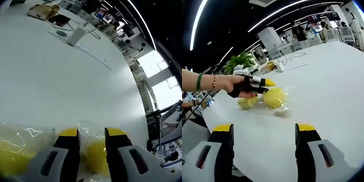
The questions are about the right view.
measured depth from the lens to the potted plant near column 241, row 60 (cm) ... 78
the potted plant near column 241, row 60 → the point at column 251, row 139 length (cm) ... 80
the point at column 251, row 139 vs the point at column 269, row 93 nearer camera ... point at column 251, row 139
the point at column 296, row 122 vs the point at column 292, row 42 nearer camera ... point at column 296, row 122
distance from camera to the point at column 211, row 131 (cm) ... 32
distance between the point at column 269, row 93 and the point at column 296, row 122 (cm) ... 15
